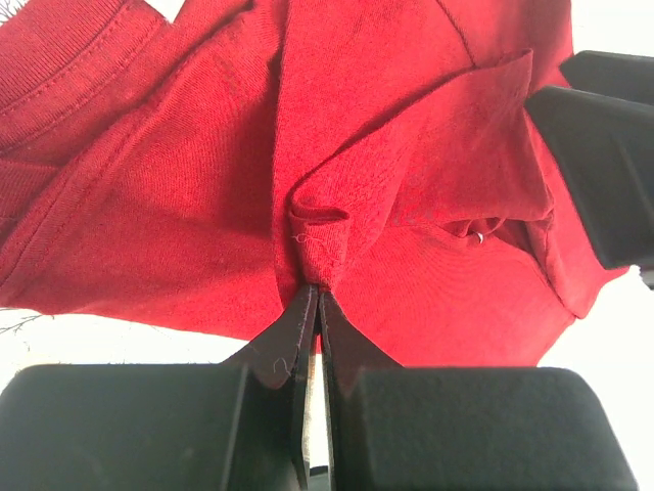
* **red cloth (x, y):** 318,268
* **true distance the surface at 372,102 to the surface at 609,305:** 70.4 cm
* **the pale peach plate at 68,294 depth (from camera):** Pale peach plate not found
